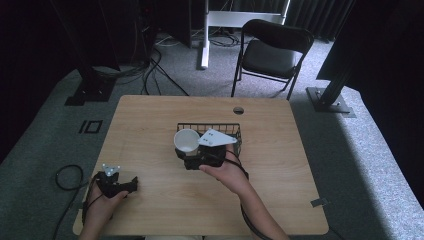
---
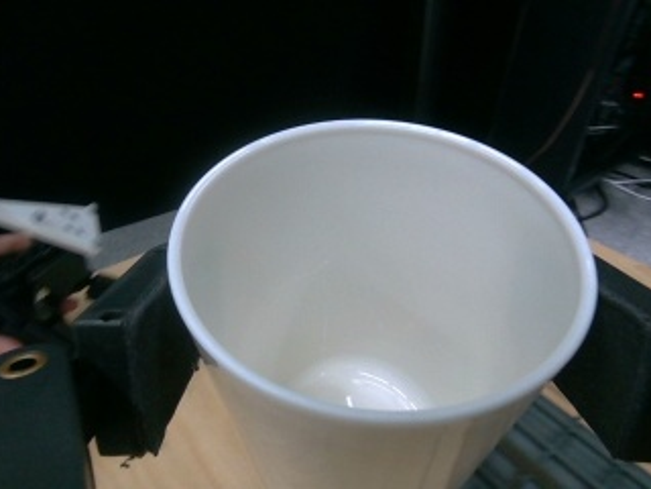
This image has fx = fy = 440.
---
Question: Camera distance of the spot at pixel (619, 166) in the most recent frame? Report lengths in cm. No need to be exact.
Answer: About 181 cm.

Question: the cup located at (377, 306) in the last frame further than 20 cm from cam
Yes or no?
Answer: No.

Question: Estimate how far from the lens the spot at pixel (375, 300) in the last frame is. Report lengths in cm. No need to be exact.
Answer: About 14 cm.

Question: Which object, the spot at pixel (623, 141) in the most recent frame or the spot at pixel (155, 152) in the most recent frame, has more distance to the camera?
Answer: The spot at pixel (623, 141) in the most recent frame.

